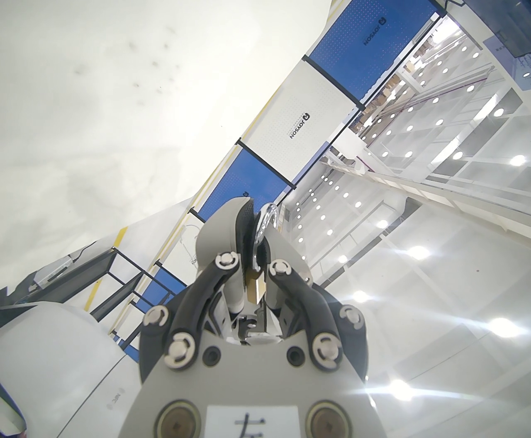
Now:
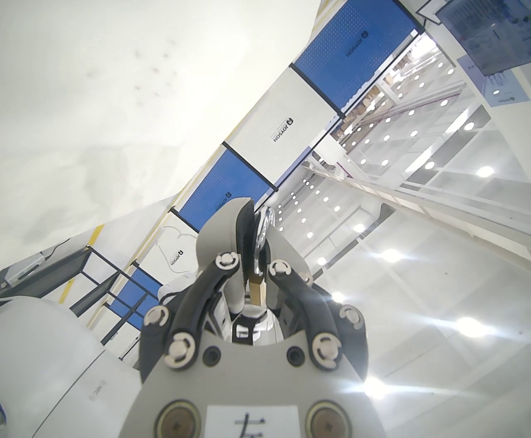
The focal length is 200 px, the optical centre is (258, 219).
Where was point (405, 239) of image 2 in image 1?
[433, 235]
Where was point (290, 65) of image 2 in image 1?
[304, 58]
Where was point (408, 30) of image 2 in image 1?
[429, 13]
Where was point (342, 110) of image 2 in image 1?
[362, 101]
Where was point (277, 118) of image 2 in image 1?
[293, 114]
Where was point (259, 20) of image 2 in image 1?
[270, 2]
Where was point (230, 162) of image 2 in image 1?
[246, 161]
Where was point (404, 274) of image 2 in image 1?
[432, 272]
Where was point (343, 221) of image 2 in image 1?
[365, 217]
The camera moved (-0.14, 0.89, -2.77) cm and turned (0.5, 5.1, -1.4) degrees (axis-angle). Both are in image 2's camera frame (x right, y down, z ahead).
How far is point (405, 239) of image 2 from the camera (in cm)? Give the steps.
Same point in image 1: (433, 235)
Lens distortion: too large to triangulate
Depth by eye ≈ 691.9 cm
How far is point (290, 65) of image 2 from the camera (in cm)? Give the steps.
Same point in image 1: (304, 58)
Lens distortion: too large to triangulate
Depth by eye ≈ 254.3 cm
